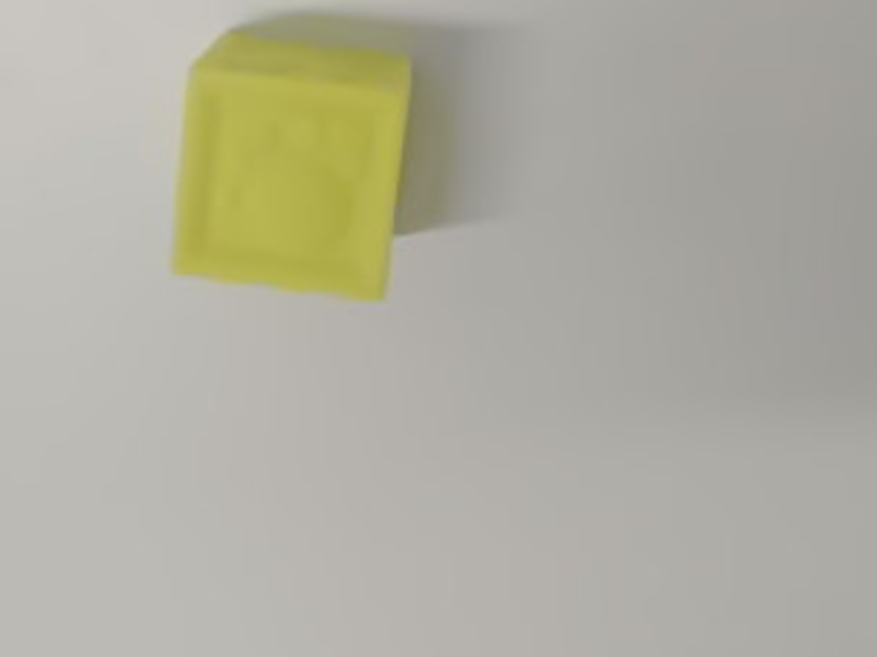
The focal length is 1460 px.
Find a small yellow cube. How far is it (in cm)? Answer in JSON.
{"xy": [290, 163], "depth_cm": 36.3}
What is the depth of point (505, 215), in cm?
41.4
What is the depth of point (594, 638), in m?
0.440
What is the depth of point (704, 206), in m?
0.412
